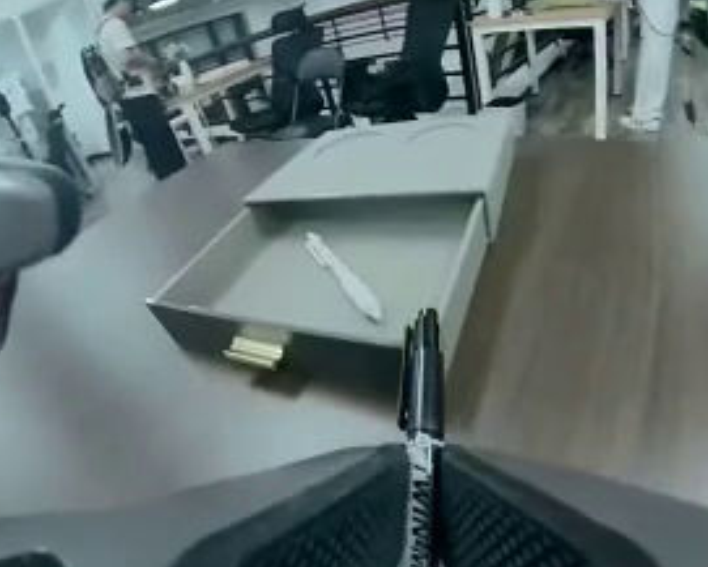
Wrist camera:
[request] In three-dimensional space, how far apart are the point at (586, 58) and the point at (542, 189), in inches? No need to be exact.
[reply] The distance is about 169 in.
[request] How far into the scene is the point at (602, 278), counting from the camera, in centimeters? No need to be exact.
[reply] Maybe 23 cm.
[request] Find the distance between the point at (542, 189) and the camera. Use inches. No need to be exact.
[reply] It's 13 in away.
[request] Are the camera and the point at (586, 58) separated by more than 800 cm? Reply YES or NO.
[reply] NO
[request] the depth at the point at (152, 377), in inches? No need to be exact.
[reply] Roughly 12 in from the viewpoint.
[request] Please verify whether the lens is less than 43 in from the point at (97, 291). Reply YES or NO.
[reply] YES
